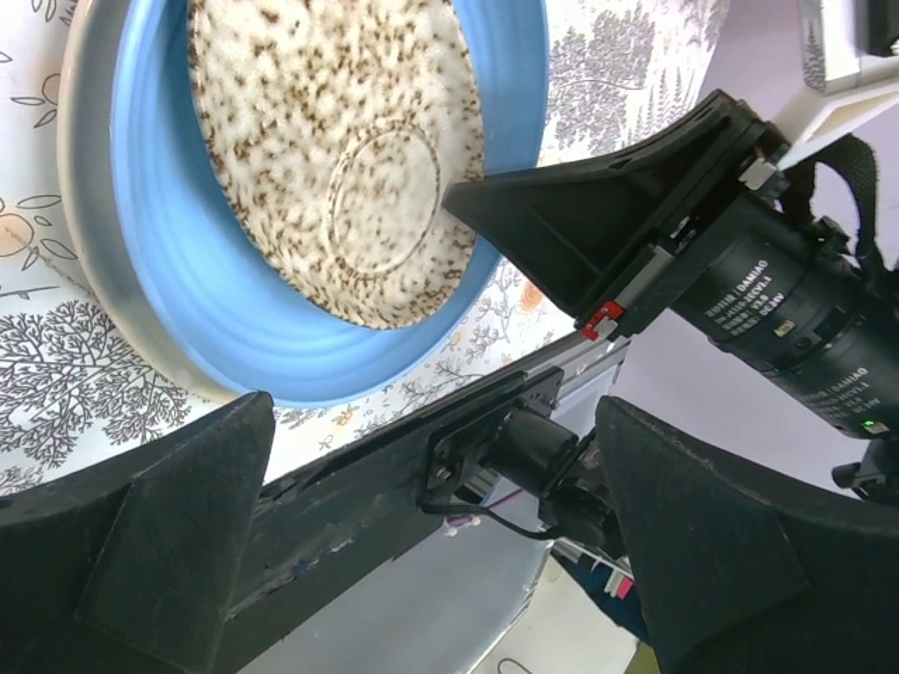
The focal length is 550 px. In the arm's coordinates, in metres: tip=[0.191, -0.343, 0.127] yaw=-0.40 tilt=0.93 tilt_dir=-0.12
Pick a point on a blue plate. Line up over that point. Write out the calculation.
Blue plate: at (239, 322)
Spot straight below the gripper: (232, 297)
Offset right in the picture ≈ -0.001 m
Offset up in the picture ≈ -0.010 m
Picture right, in the arm's axes = (cos(yaw), sin(yaw)) = (cos(-0.40), sin(-0.40)) = (0.921, -0.389)
Picture up, in the arm's axes = (-sin(yaw), cos(yaw)) = (0.389, 0.921)
Move = offset right × picture right + offset up × picture up = -0.001 × (0.921, -0.389) + (-0.010) × (0.389, 0.921) = (-0.005, -0.009) m
Target = tip + move = (0.191, -0.343) + (-0.005, -0.009) = (0.186, -0.352) m
Length of the move = √((-0.005)² + (-0.009)²) = 0.010 m
Lined up to begin with (within 0.02 m)? 0.010 < 0.02, so yes
